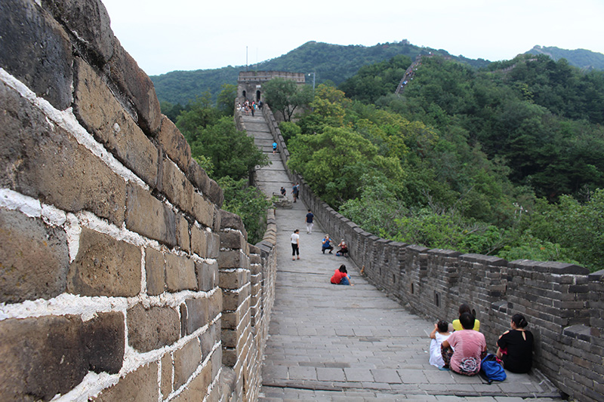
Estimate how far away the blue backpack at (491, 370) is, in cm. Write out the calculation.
Edges: (487, 354), (503, 381)
Actual size ≈ 34.4 cm
Apparent size = sqrt((503 - 487)^2 + (381 - 354)^2) = 31 px
Focal length ≈ 500 px
Depth = focal length * actual size / apparent size = 500 * 34.4 / 31 = 554.8 cm
